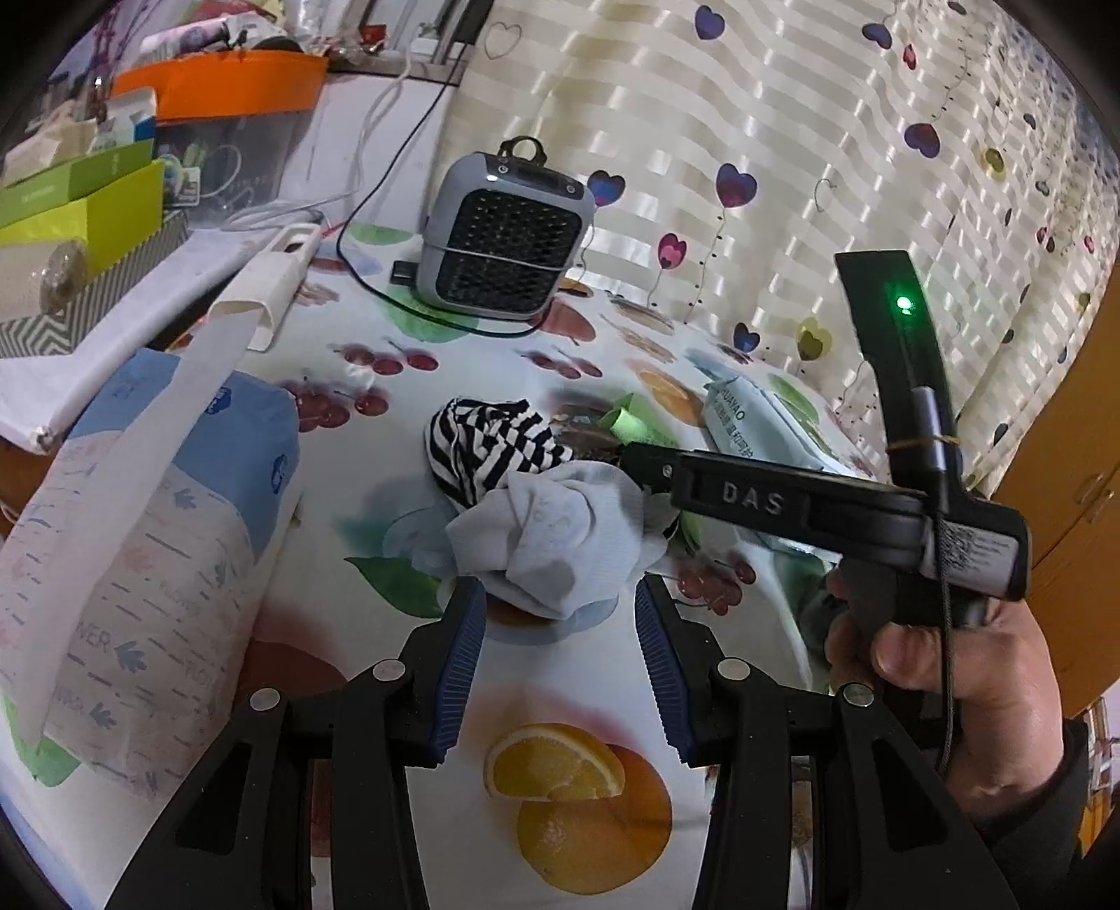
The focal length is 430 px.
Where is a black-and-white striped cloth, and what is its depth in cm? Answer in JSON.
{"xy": [491, 442], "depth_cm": 19.9}
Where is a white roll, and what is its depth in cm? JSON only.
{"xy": [274, 281], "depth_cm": 21.1}
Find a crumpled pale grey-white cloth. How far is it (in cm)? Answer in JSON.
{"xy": [554, 540], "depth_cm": 15.9}
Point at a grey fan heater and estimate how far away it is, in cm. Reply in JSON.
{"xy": [505, 239], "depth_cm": 27.8}
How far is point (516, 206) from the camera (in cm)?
25.9
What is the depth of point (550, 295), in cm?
34.0
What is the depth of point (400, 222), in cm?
47.2
